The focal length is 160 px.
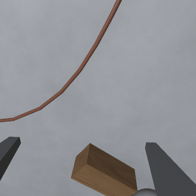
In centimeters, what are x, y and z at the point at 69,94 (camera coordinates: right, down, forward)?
(-2.9, -0.4, 16.8)

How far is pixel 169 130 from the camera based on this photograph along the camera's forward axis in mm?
180

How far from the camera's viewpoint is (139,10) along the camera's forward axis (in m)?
0.126

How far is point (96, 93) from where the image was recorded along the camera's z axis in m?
0.165

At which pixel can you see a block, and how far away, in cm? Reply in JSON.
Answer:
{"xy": [104, 172], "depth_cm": 17.8}

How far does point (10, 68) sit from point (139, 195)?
21.2cm

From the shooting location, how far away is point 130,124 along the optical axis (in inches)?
7.11

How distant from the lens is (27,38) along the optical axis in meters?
0.144

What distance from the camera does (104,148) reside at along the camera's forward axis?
0.660 feet

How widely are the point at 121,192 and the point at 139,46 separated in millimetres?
164

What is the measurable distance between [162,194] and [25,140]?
0.569 ft

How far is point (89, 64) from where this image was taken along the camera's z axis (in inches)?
5.93

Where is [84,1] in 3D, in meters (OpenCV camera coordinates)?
(-0.010, -0.074, 0.127)

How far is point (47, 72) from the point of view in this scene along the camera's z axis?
6.21 inches

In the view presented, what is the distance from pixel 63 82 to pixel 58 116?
1.70 inches
